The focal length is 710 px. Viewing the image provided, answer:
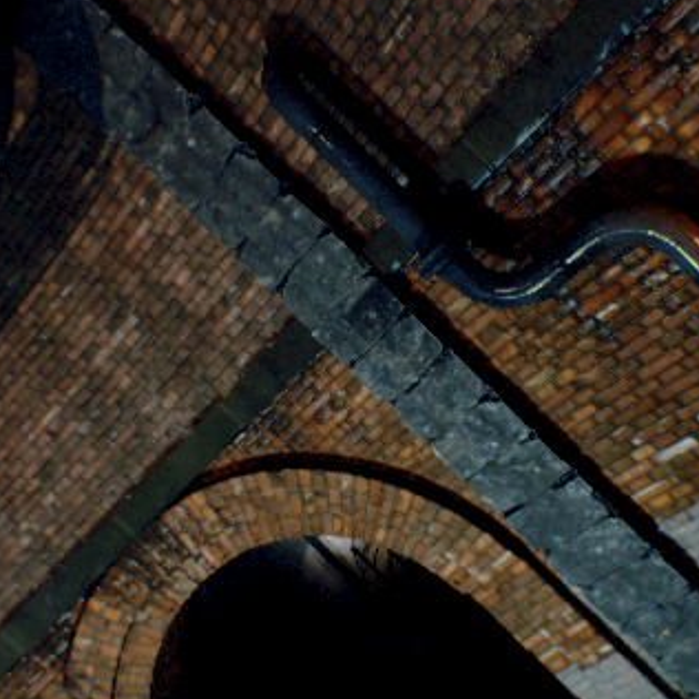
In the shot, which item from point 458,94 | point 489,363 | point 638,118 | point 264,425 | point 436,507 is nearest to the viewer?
point 638,118

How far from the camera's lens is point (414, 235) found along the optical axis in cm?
410

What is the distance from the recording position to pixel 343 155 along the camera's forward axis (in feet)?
13.4

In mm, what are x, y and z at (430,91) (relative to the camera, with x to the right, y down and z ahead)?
(476, -1503, 4124)

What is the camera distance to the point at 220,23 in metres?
4.50

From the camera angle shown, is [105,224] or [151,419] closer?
[105,224]

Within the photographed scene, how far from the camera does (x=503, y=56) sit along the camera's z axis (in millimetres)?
3812

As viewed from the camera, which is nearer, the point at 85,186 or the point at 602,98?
the point at 602,98

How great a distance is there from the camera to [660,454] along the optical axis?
462 centimetres

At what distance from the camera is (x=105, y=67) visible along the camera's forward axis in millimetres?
4730

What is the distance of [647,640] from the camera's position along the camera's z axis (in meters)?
5.06

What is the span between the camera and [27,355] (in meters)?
5.84

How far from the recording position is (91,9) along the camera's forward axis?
15.1 feet

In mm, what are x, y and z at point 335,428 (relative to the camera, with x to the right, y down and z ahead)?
(-103, 603, 5446)

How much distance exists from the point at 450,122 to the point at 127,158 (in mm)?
2419

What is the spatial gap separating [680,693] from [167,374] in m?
4.69

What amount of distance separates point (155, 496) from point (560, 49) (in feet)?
14.4

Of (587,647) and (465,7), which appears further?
(587,647)

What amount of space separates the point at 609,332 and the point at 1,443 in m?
4.89

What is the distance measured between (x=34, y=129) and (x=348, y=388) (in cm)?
302

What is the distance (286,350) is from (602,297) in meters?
2.24

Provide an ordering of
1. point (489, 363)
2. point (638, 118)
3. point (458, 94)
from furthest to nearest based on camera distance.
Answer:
point (489, 363) → point (458, 94) → point (638, 118)

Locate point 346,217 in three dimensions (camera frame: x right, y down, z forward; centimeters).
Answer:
(-2, -88, 476)
